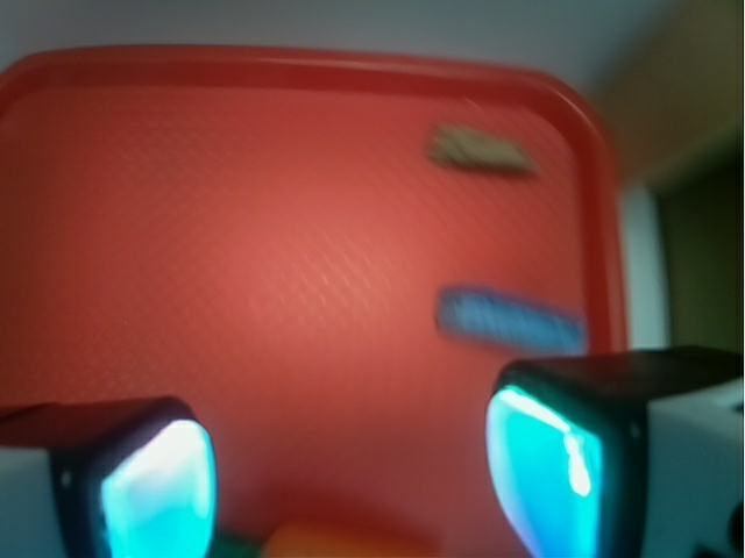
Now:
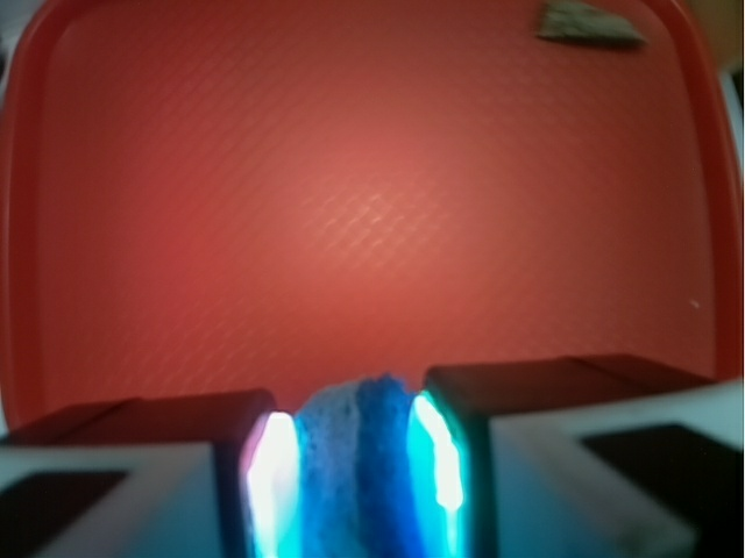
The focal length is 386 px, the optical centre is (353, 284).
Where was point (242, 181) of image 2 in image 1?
[146, 262]
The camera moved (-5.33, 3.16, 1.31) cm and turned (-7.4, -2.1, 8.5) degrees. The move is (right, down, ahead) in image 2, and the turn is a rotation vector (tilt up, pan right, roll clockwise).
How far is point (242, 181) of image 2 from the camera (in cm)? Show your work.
Match in image 1: (146, 262)
Lens distortion: small
With the camera's turn undone = (146, 262) rotated by (7.4, 2.1, -8.5) degrees = (157, 242)
Disparity in x = 157 − 242 = -85 px
Pixels from centre = 157 − 353 = -196 px
Depth = (focal length × move right − pixels from centre × move ahead) ÷ disparity = (386 × (-5.33) − (-196) × 1.31) ÷ (-85) = (-2057.38 − (-256.76)) ÷ (-85) = -1800.62 ÷ (-85) = 21.2 cm
